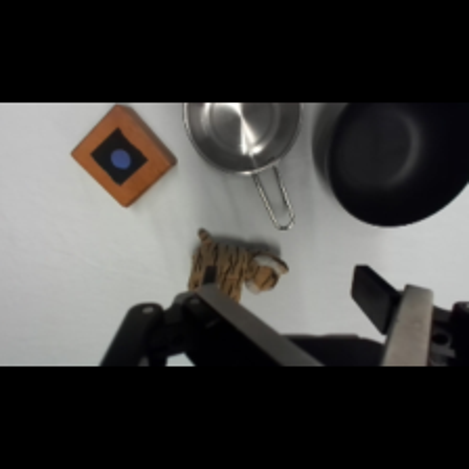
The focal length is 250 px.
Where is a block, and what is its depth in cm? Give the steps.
Pixel: (122, 153)
Edges: (98, 182), (150, 130)
Span in the image = sqrt((150 - 98)**2 + (182 - 130)**2) = 74 px
Actual span ~ 9.1 cm
Distance = focal length * actual span / span in the image = 250 * 9.1 / 74 = 30.7 cm
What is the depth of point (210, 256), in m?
0.344
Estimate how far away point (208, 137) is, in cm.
32.9
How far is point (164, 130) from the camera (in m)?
0.331
